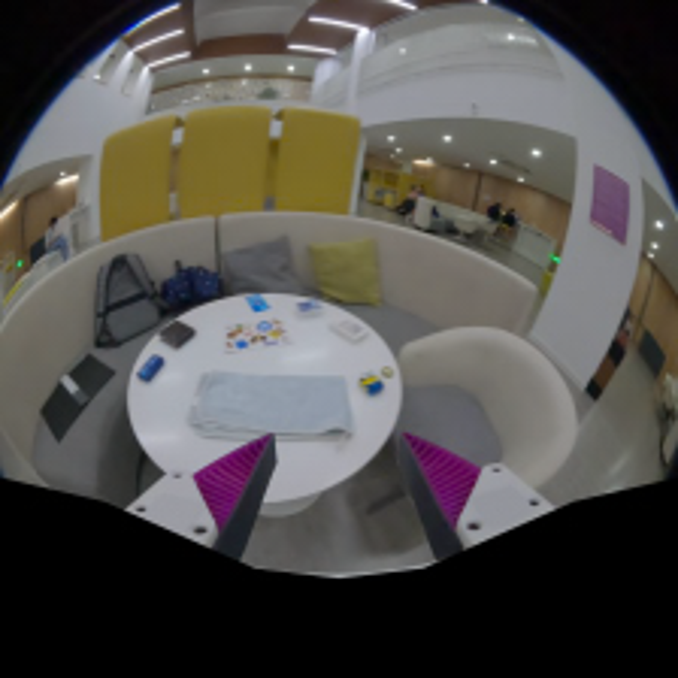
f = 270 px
Need depth of the point at (358, 264) from the camera. Measure in centimeters. Tell me briefly.
155 cm or so.

Is the point at (164, 267) nearer than 200 cm to the camera or not?
yes

Which would the camera see as farther away: the point at (513, 228) or the point at (243, 398)? Answer in a sentence.
My answer is the point at (513, 228).

how far between the point at (358, 264) and the point at (164, 267)
Measure in centimeters. Tell me briefly.
About 120 cm apart.

In terms of distance from the camera, does the point at (510, 391) exceed the point at (382, 310)?
no

What's the z-distance of the point at (455, 298) from the camera, in centimeters? Answer in a sentence.
It's about 141 cm away.

The point at (382, 310) to the point at (455, 298), how far, in centimeters? Tell me briefly.
Close to 45 cm.

